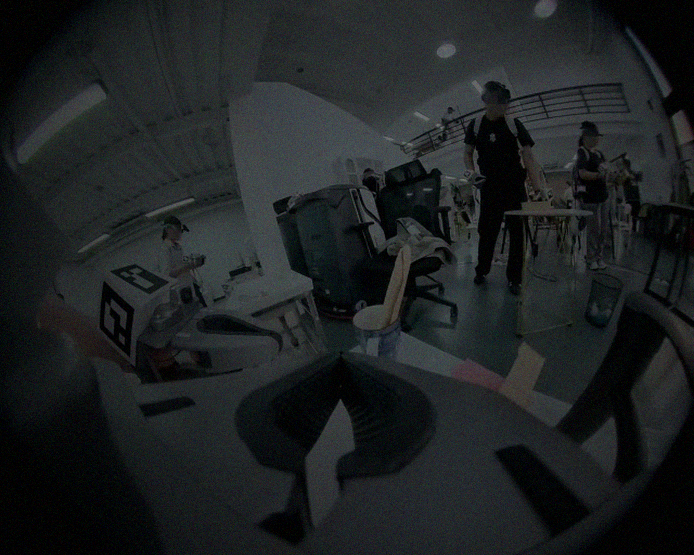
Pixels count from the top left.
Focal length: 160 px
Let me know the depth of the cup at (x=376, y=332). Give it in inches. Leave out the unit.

9

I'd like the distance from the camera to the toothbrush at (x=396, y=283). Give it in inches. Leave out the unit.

8

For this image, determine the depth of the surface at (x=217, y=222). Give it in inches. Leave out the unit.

142

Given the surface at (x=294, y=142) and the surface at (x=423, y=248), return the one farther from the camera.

surface at (x=294, y=142)

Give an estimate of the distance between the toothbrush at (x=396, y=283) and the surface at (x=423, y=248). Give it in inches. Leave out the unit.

32

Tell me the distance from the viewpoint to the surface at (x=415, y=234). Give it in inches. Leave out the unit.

41

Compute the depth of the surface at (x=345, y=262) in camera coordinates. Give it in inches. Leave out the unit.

48

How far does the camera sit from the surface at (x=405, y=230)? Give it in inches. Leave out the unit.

46

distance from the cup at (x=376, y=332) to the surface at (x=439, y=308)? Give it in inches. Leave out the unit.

45

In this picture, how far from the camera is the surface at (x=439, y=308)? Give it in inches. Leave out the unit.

45

